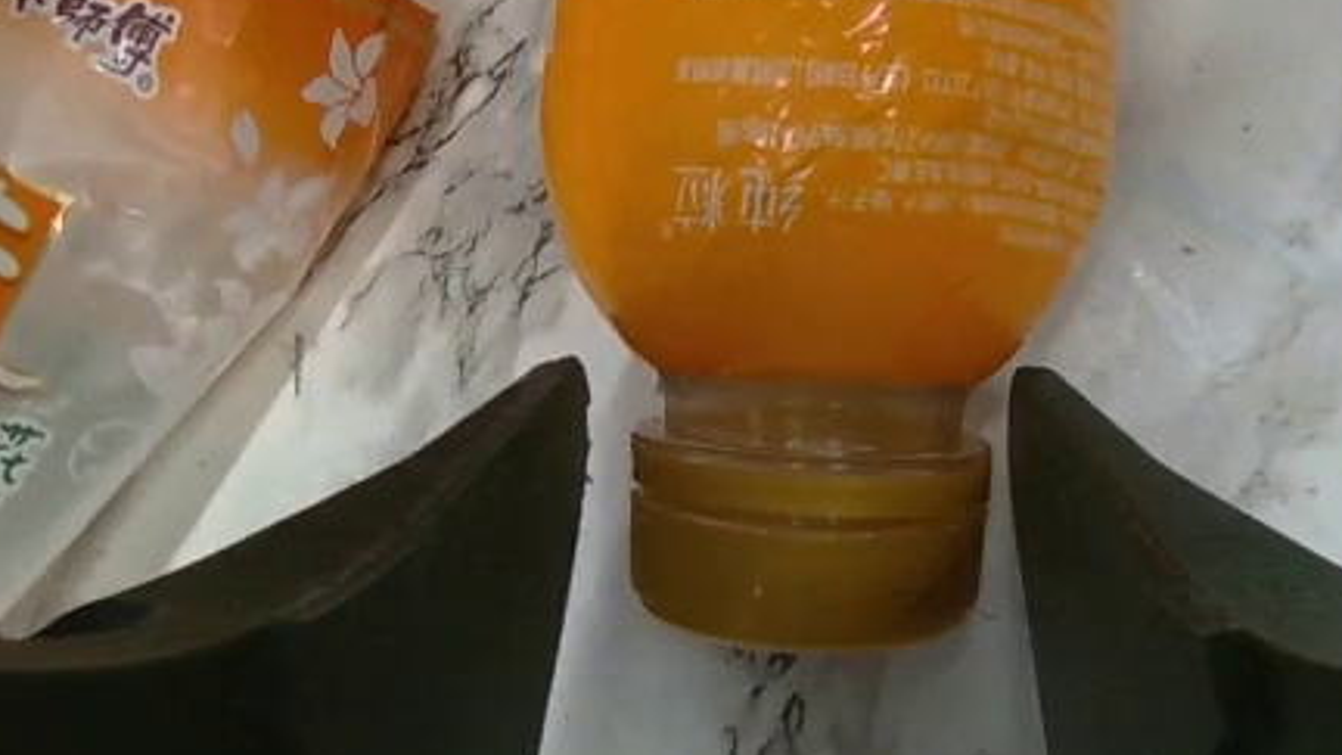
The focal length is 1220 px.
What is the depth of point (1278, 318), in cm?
15.5
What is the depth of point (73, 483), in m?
0.151
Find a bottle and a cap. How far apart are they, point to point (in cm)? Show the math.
Bottle: pixel (830, 88), depth ≈ 11.0 cm
Cap: pixel (768, 551), depth ≈ 12.0 cm
Difference in the image plane ≈ 4.5 cm
Depth difference = 12.0 − 11.0 = 1.0 cm
Distance = √(difference in the image plane² + depth difference²) = √(4.5² + 1.0²) = 4.6 cm
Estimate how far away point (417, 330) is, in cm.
17.3
